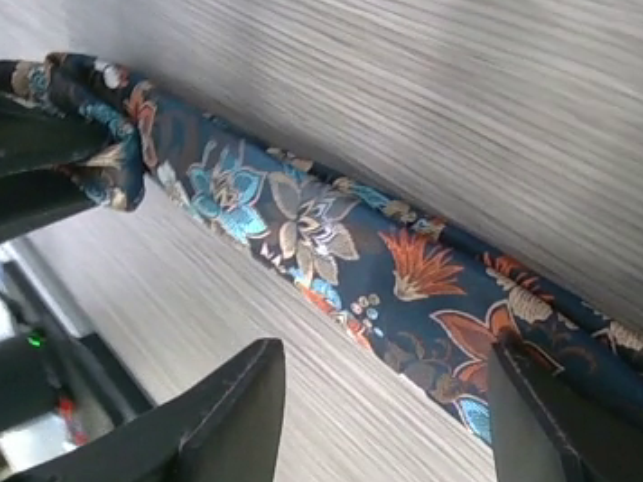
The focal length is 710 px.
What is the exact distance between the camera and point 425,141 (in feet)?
0.507

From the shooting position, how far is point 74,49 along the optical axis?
1.035 ft

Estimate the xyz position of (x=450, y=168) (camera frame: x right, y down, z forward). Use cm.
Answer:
(2.8, -1.5, 15.0)

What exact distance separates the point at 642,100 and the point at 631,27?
0.011 metres

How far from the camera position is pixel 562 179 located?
0.127m

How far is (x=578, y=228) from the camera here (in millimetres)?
127

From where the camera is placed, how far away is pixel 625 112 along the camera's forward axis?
0.113 meters

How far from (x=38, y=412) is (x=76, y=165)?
286mm

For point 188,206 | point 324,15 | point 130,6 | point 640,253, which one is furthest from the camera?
point 130,6

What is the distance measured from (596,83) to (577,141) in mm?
11

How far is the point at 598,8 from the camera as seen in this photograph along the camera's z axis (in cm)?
11.2

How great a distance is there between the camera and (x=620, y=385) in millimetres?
117

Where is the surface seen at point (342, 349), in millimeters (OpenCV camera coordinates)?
(6, 32, 209)

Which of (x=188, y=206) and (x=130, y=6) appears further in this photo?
(x=130, y=6)

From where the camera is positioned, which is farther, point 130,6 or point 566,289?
point 130,6

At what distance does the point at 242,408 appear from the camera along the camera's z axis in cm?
11.0

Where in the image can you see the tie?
[430,291]

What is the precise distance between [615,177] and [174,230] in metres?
0.201
